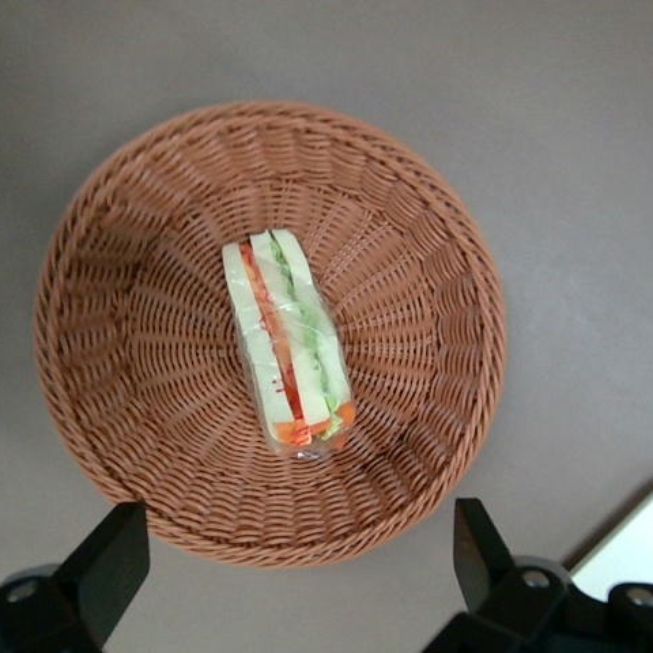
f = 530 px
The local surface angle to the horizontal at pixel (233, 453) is 11°.
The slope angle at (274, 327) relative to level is 53°.
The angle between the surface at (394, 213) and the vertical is 28°.
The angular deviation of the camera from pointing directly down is 10°.
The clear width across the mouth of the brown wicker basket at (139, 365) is 11 in.
